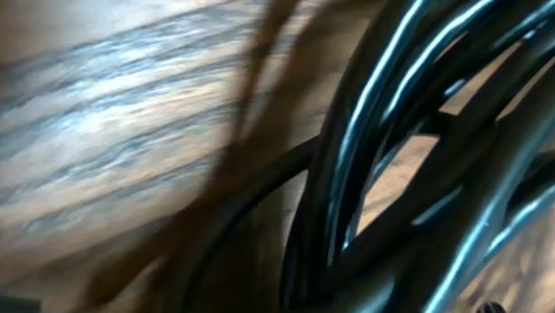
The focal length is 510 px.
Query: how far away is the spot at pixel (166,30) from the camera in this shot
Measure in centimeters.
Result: 6.9 centimetres
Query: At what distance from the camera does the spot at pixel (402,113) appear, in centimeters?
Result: 6.9 centimetres
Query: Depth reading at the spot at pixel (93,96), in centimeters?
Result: 6.7 centimetres
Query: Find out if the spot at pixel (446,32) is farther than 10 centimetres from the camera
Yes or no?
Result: no
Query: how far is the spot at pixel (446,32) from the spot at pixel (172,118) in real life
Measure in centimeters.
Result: 3.9 centimetres
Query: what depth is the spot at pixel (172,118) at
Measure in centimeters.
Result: 7.3 centimetres
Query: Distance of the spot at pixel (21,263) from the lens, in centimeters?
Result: 6.8 centimetres
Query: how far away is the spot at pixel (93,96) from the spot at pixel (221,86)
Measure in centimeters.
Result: 1.8 centimetres
